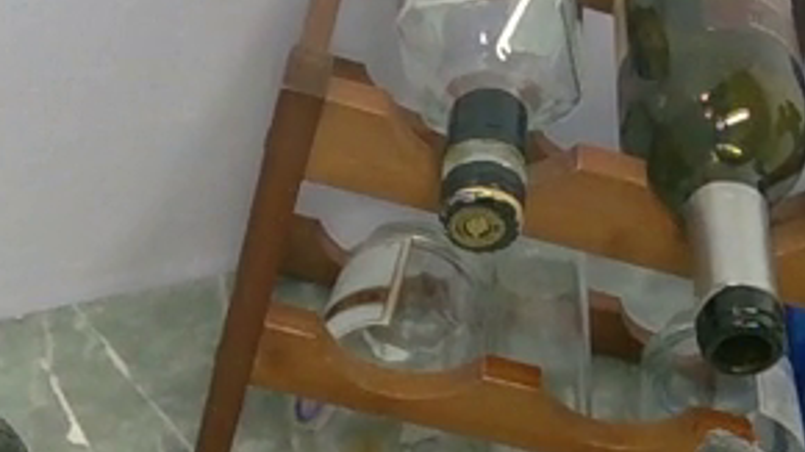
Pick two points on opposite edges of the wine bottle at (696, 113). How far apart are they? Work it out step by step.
True size ~ 7.1 cm
Edge pixels: (621, 128), (804, 93)
Apparent size = sqrt((804 - 621)**2 + (128 - 93)**2) = 186 px
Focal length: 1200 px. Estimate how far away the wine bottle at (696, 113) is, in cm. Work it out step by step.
Distance = focal length * true size / apparent size = 1200 * 7.1 / 186 = 45.8 cm
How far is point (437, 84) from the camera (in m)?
0.443
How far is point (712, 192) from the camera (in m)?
0.429
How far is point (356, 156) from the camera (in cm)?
42.4
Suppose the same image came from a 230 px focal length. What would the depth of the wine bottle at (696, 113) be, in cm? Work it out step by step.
Distance = focal length * true size / apparent size = 230 * 7.1 / 186 = 8.8 cm
